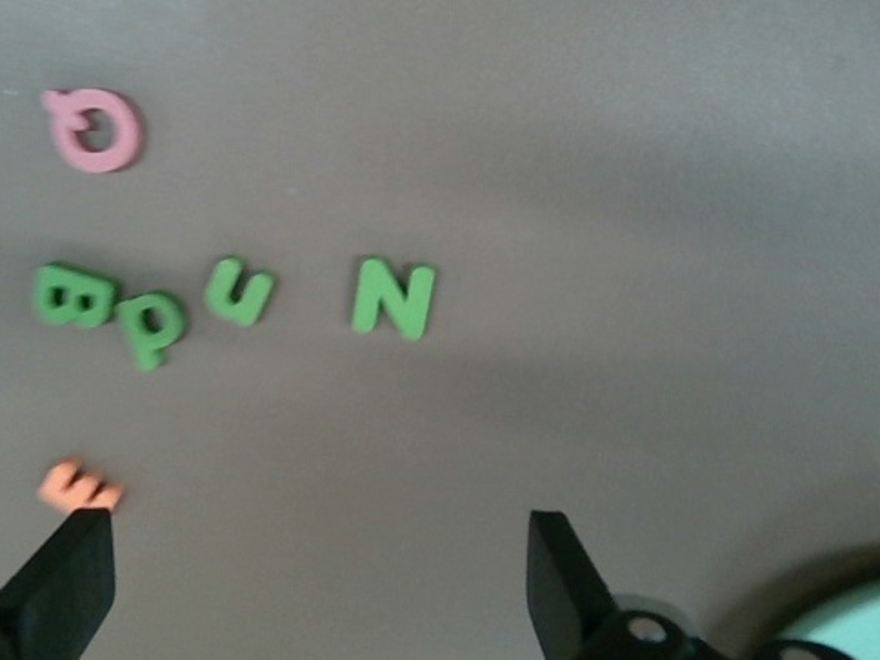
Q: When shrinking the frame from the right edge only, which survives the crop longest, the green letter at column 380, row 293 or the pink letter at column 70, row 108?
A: The pink letter
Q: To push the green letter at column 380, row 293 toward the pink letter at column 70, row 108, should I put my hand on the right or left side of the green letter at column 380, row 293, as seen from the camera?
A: Right
